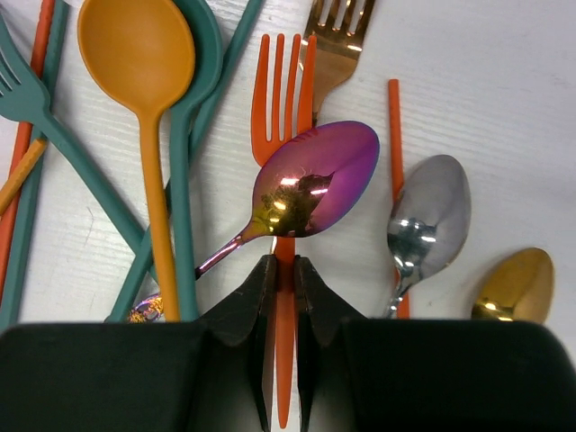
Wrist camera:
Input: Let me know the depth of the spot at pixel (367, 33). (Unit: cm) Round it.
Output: 14 centimetres
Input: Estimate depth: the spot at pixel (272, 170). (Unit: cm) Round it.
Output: 13 centimetres
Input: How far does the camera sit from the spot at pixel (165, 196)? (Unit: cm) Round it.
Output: 15 centimetres
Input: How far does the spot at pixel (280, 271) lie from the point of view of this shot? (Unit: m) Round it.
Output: 0.14 metres
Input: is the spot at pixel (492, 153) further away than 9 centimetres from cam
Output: yes
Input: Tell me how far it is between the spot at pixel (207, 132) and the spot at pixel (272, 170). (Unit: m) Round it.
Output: 0.04 metres
